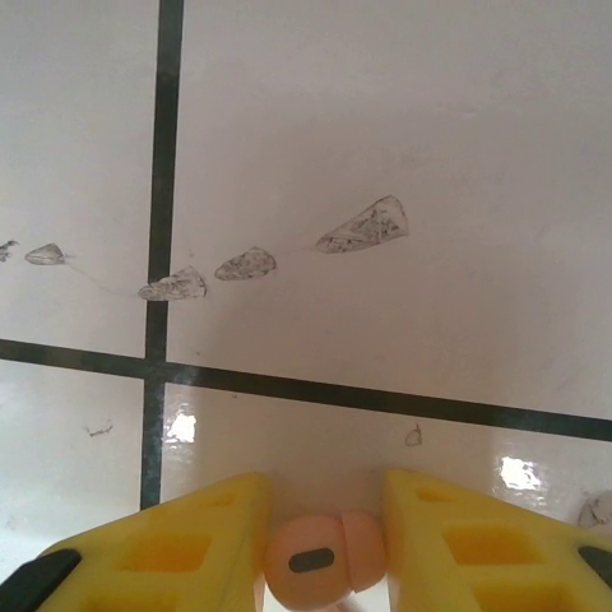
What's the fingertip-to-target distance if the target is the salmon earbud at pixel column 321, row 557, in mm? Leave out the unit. 11
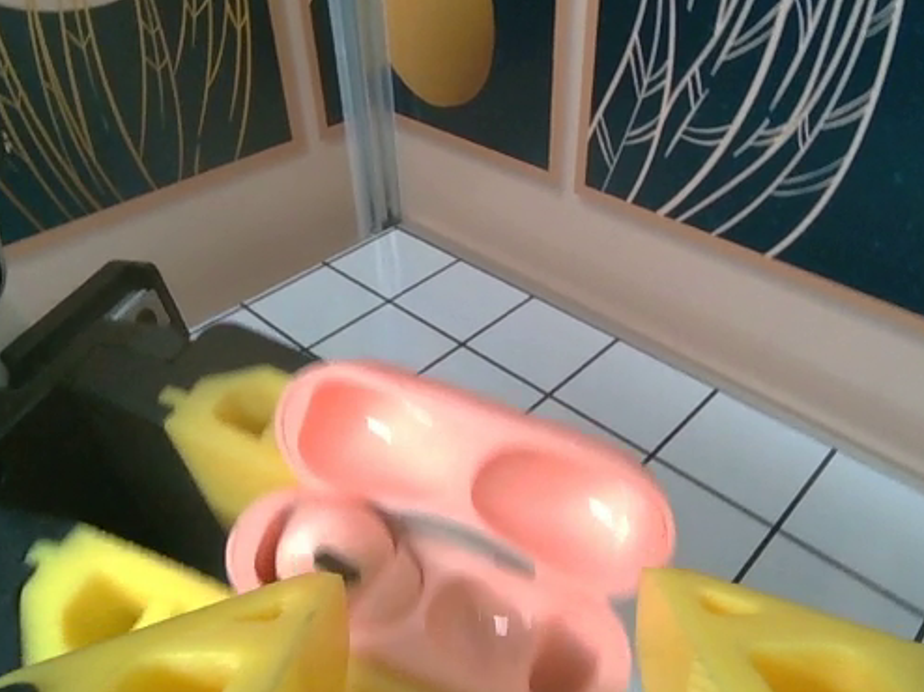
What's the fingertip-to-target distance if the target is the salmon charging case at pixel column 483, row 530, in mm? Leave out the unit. 16
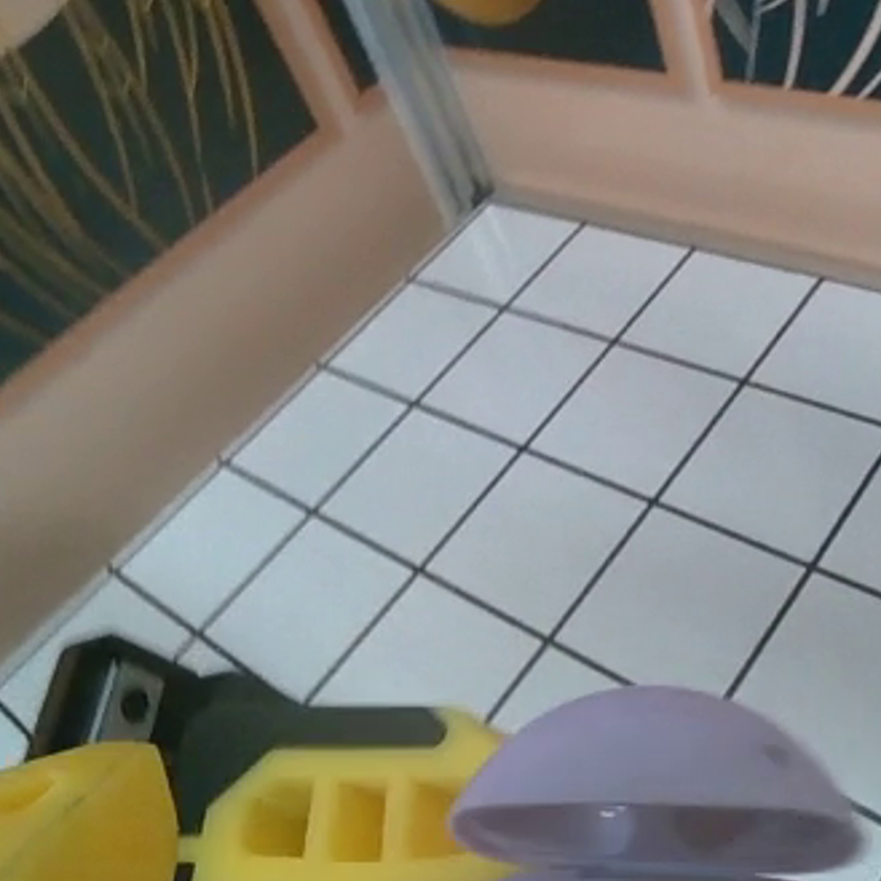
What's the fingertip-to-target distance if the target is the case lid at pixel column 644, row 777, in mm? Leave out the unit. 24
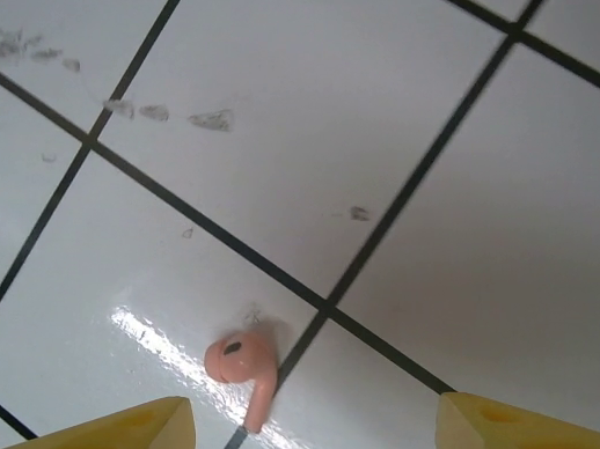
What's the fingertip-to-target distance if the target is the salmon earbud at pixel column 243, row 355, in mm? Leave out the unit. 47
